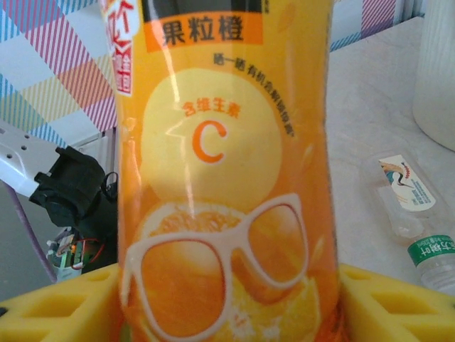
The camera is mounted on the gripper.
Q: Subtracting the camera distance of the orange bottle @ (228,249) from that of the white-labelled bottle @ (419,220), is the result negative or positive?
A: positive
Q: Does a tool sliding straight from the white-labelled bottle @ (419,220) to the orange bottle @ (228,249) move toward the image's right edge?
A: no
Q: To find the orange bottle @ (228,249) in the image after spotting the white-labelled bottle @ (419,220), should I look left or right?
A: left
